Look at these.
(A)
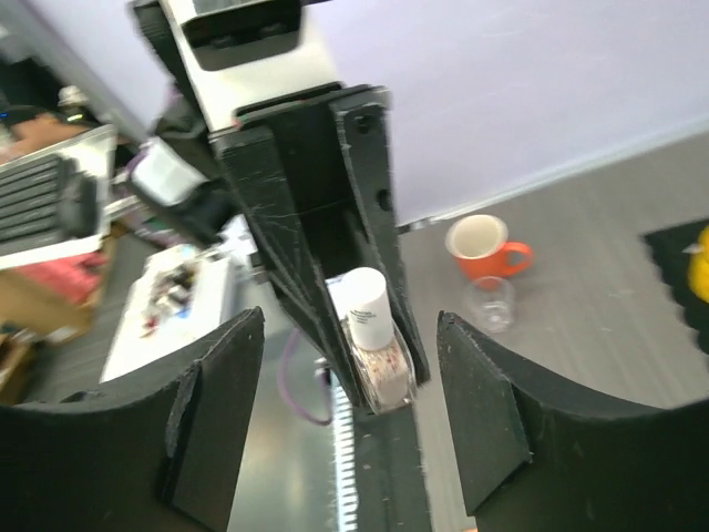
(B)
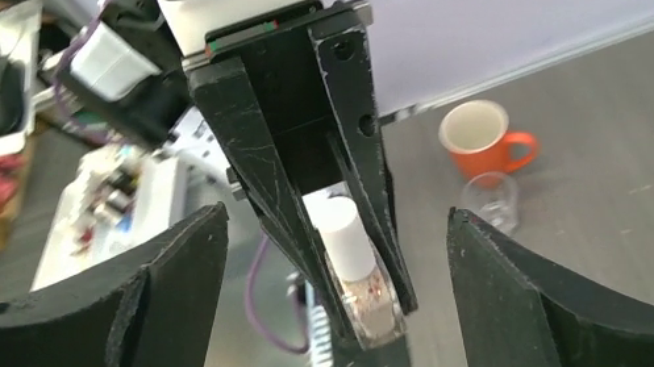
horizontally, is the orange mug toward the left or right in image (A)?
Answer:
Right.
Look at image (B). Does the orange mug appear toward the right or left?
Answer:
Right.
